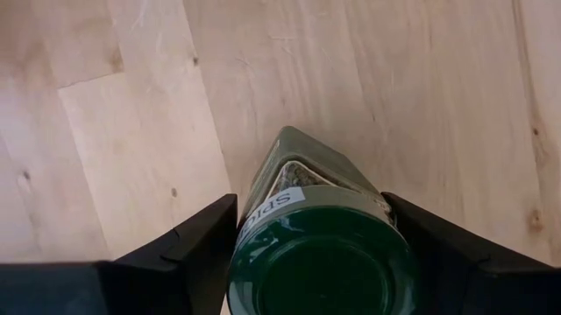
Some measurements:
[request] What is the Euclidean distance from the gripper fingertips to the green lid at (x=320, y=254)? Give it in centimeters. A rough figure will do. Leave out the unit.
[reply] 5
